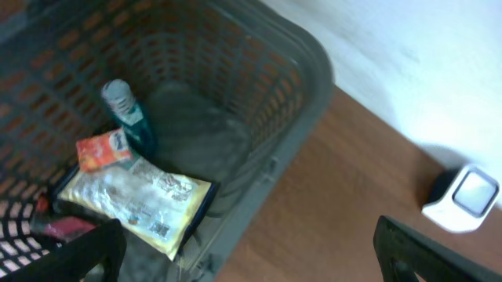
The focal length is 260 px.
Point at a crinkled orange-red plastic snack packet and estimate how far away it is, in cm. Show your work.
Pixel: (103, 150)
Edge pixels: (78, 157), (127, 143)
Span in pixels = sqrt((127 - 78)^2 + (157 - 143)^2) = 51 px
True span: about 7.4 cm
Distance = focal length * true span / span in pixels = 260 * 7.4 / 51 = 37.7 cm
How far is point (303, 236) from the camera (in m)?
0.502
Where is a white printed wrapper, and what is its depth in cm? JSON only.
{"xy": [152, 198], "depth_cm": 41.3}
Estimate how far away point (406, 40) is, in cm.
45.3
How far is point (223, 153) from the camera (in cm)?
49.0
